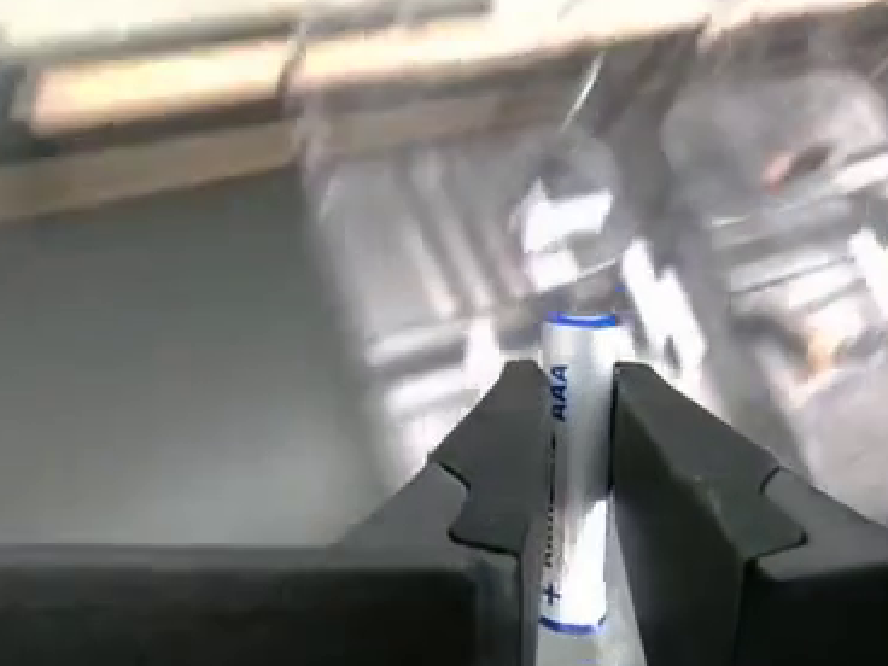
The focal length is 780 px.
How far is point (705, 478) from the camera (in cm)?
7.1
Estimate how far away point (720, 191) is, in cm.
39.7
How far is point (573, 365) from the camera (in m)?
0.10
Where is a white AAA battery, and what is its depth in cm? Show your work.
Location: (577, 336)
Edge pixels: (580, 317), (580, 633)
Apparent size = 633 - 317 = 316 px
Actual size ≈ 4.2 cm
Distance = focal length * actual size / apparent size = 780 * 4.2 / 316 = 10.4 cm
